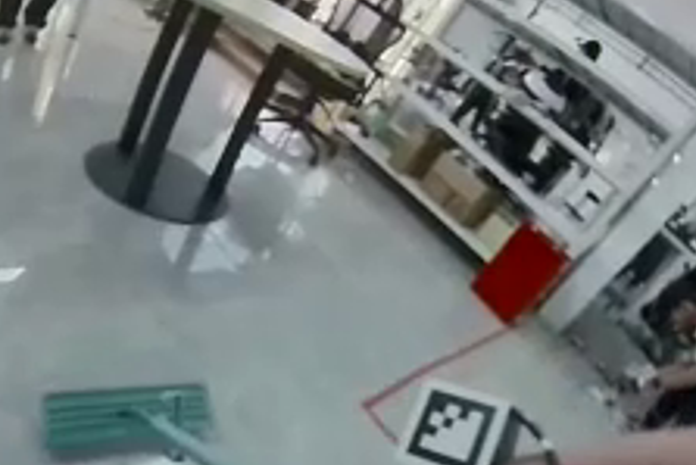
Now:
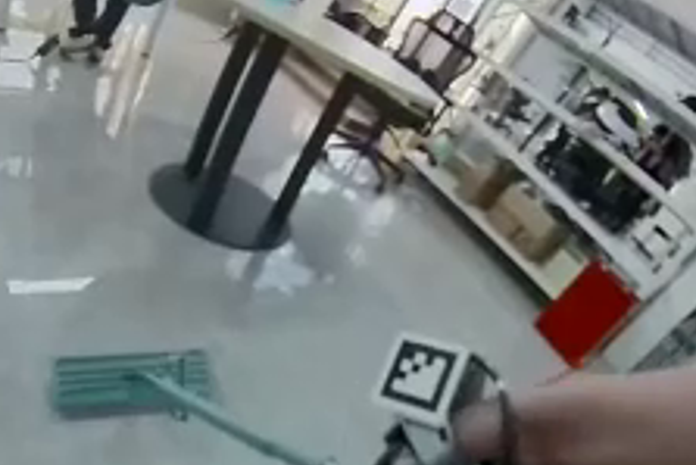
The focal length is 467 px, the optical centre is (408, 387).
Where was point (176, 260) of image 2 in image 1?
[115, 237]
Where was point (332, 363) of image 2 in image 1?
[277, 330]
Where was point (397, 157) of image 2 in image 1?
[330, 129]
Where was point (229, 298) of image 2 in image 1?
[171, 273]
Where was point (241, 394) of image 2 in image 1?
[194, 362]
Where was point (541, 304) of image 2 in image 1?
[475, 266]
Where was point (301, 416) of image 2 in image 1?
[251, 381]
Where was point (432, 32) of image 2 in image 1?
[361, 5]
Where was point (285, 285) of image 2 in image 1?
[229, 264]
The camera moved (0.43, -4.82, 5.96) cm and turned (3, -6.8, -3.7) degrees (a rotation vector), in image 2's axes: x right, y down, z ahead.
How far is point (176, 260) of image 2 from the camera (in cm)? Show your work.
Same point in image 1: (115, 237)
Lens distortion: too large to triangulate
Depth by eye ≈ 122.9 cm
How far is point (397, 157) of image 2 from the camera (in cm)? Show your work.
Same point in image 1: (330, 129)
Lens distortion: too large to triangulate
Depth by eye ≈ 283.9 cm
